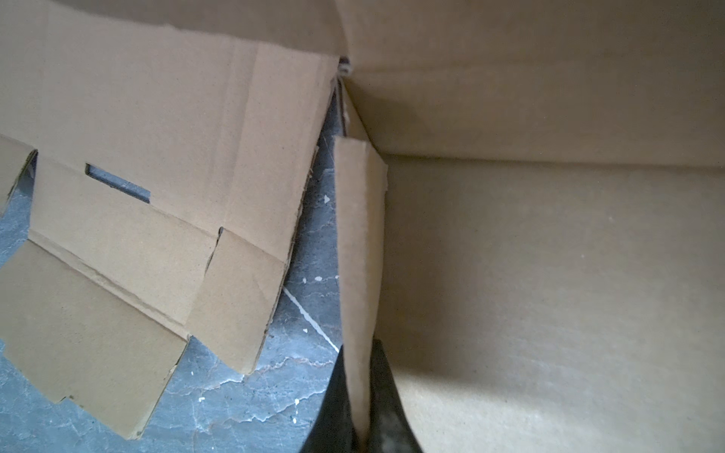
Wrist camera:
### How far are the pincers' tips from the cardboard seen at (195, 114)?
About 5.3 in from the cardboard seen at (195, 114).

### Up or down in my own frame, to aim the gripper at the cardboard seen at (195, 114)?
Move up.

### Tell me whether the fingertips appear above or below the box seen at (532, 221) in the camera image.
The fingertips appear below the box seen at (532, 221) in the camera image.

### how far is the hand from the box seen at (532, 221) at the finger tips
It measures 3.1 in.

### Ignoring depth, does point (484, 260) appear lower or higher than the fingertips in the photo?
Point (484, 260) is higher in the photo.

